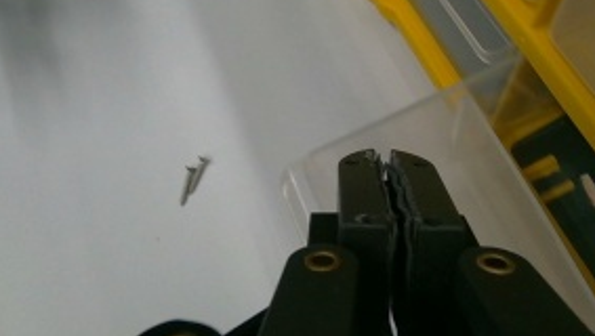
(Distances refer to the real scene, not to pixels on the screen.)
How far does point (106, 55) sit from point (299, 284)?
331mm

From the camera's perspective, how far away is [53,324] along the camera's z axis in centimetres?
28.6

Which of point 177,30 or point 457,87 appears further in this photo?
point 177,30

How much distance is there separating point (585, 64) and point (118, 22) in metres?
0.324

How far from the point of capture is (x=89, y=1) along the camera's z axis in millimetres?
369

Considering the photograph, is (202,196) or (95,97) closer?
(202,196)

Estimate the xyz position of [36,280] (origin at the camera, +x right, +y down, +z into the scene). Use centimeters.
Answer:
(-16.0, 6.9, 29.8)

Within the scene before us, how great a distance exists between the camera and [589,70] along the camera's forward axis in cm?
13.9

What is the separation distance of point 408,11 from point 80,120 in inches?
9.30

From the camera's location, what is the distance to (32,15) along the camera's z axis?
377 millimetres

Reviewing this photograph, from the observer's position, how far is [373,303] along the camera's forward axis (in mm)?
78

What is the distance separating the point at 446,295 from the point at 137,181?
0.264 meters

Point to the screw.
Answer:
[196, 181]

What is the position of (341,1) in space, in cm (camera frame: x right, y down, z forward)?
(3.2, -11.8, 31.8)

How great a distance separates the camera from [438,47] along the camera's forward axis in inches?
10.38

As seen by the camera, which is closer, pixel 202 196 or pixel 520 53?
pixel 520 53

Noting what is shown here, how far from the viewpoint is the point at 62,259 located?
299 mm

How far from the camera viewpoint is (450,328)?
73 mm
